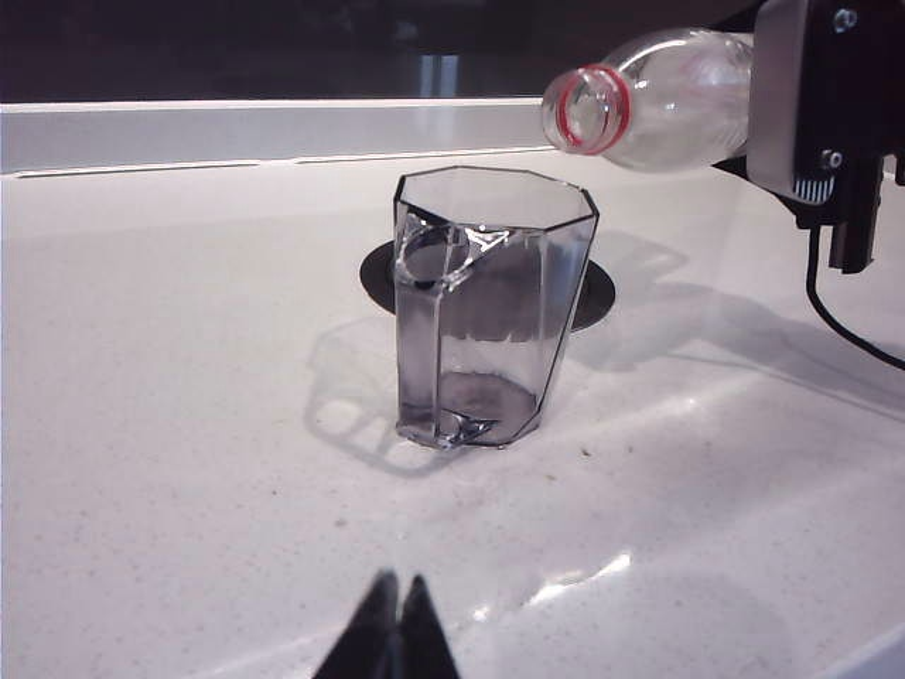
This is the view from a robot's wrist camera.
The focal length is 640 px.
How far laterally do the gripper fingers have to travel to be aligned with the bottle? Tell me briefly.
That's 8.5 cm right.
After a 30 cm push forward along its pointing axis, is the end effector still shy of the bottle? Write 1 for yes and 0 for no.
0
